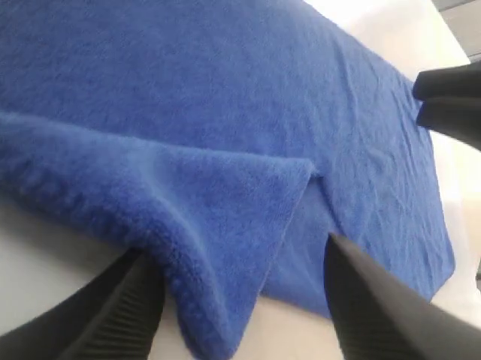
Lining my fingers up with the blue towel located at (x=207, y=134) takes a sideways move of 16 mm to the left.
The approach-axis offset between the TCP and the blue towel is 67 mm.
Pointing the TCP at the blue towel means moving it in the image up.
